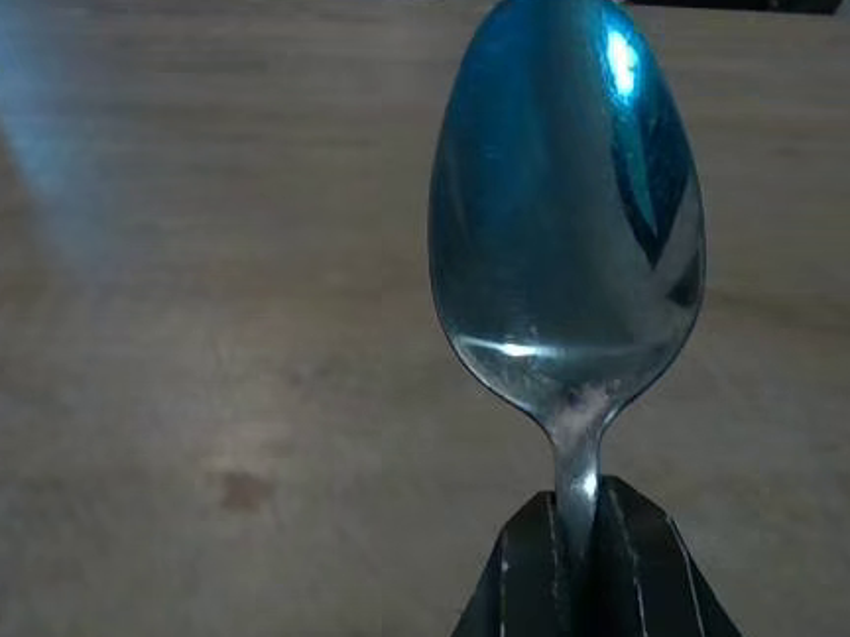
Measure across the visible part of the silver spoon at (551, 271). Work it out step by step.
Real size ~ 4.2 cm
Edge pixels: (431, 271), (703, 271)
Apparent size = 703 - 431 = 272 px
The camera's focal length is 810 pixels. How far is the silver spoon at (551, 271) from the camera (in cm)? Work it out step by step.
Depth = focal length * real size / apparent size = 810 * 4.2 / 272 = 12.5 cm
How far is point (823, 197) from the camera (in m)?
0.365
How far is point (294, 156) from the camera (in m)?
0.355
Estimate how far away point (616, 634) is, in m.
0.077
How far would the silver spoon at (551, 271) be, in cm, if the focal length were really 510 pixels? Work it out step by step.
Depth = focal length * real size / apparent size = 510 * 4.2 / 272 = 7.9 cm
